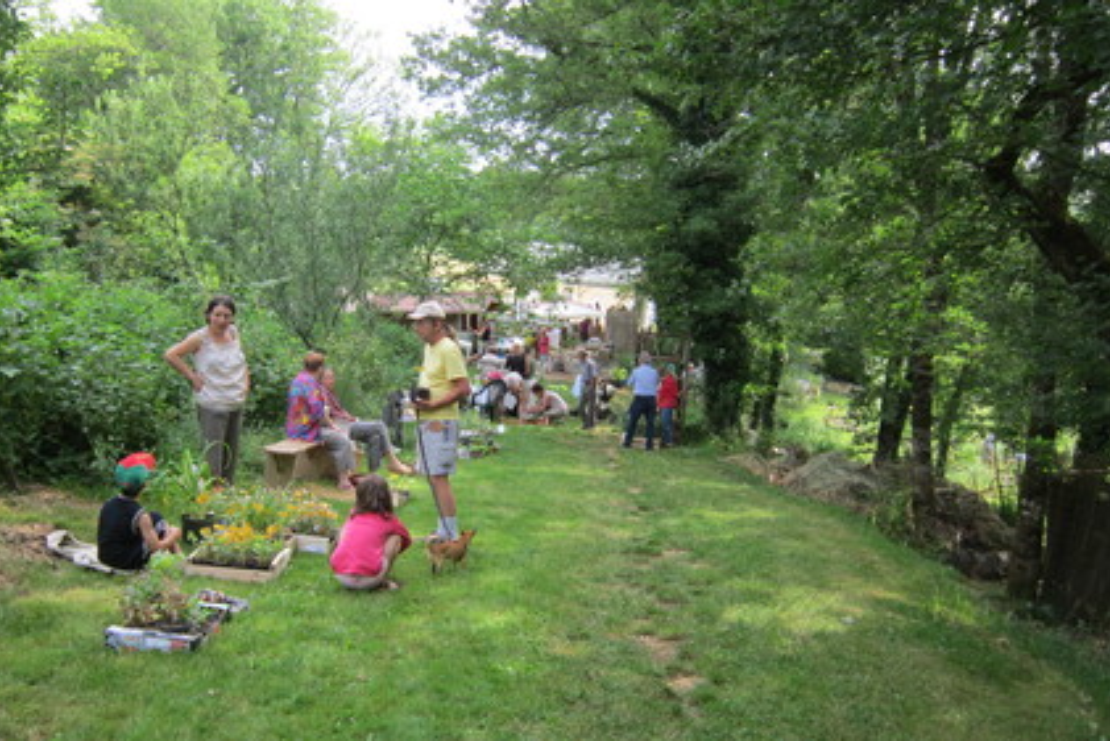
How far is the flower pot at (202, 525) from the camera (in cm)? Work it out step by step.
Endpoints: (180, 522), (220, 522)
Actual size ≈ 27.7 cm
Size in the image = 220 - 180 = 40 px
Focal length ≈ 800 px
Distance = focal length × actual size / size in the image = 800 × 27.7 / 40 = 554.0 cm
